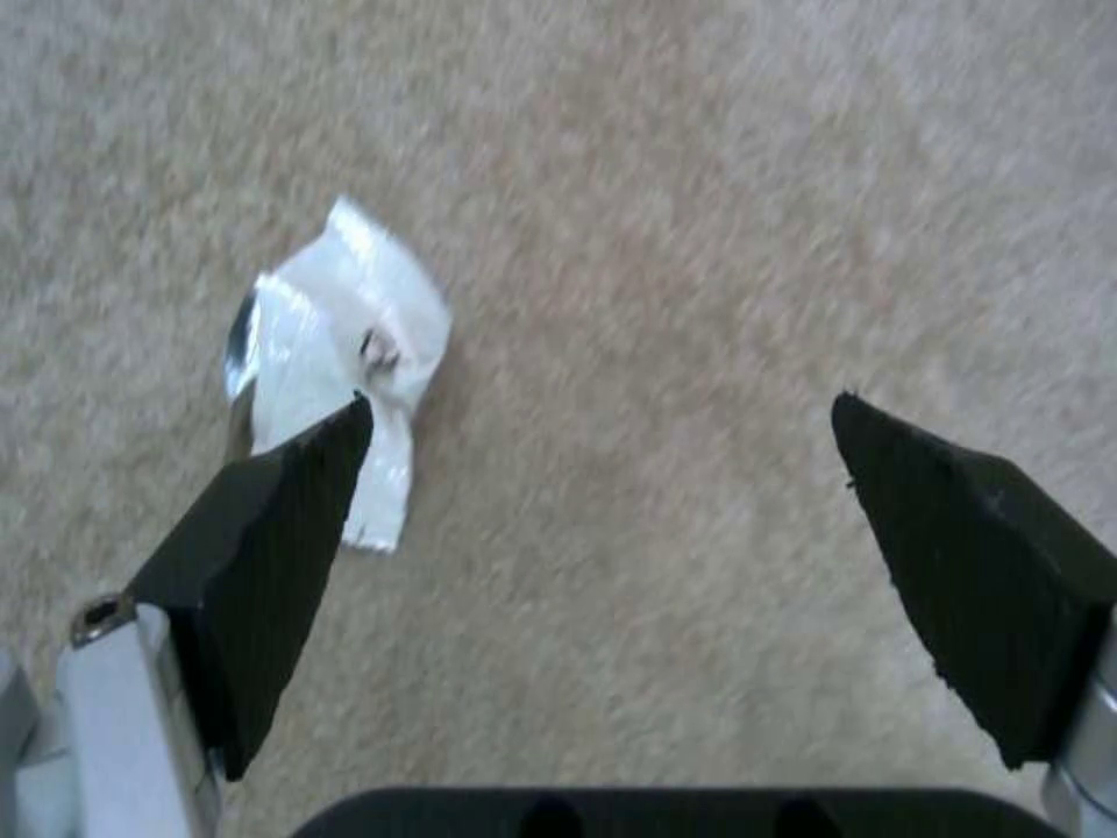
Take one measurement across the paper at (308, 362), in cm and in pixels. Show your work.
True span ≈ 5.5 cm
Opposite edges: (227, 343), (425, 391)
Span in pixels = √((425 − 227)² + (391 − 343)²) = 204 px
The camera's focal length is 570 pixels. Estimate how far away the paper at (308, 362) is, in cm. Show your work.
Distance = focal length × true span ÷ span in pixels = 570 × 5.5 ÷ 204 = 15.4 cm
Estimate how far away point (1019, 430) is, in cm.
22.5
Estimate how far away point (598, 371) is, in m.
0.20
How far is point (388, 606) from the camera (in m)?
0.17
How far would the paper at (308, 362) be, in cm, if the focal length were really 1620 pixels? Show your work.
Distance = focal length × true span ÷ span in pixels = 1620 × 5.5 ÷ 204 = 43.7 cm
